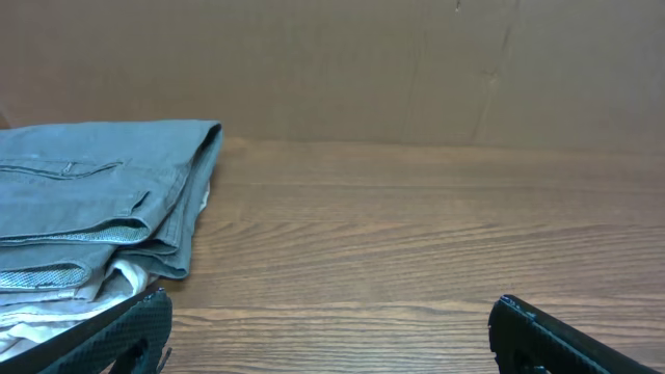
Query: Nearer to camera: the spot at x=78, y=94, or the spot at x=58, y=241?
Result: The spot at x=58, y=241.
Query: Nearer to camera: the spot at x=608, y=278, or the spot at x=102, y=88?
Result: The spot at x=608, y=278.
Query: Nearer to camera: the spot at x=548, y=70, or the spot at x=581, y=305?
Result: The spot at x=581, y=305.
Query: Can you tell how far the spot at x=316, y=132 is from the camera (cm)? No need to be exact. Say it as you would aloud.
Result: Sixty-one centimetres.
